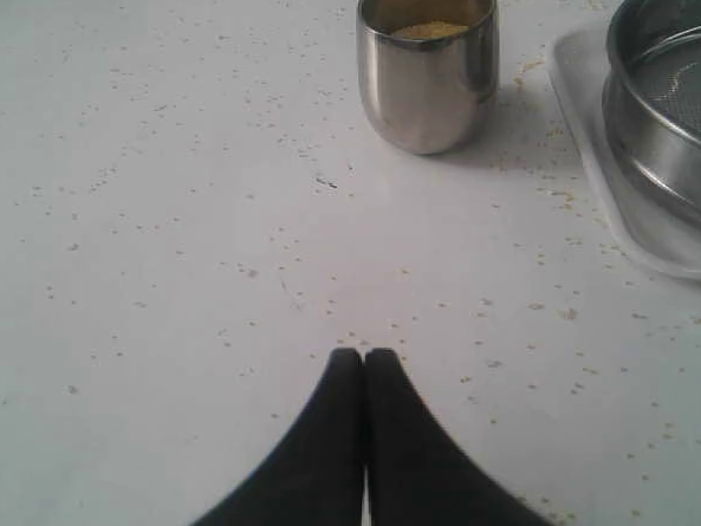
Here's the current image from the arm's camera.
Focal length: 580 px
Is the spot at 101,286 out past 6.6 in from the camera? yes
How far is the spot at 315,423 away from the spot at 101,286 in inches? 9.1 in
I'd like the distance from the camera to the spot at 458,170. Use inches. 12.1 in
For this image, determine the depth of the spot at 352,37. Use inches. 15.7 in
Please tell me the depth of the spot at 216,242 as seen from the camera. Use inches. 11.6 in
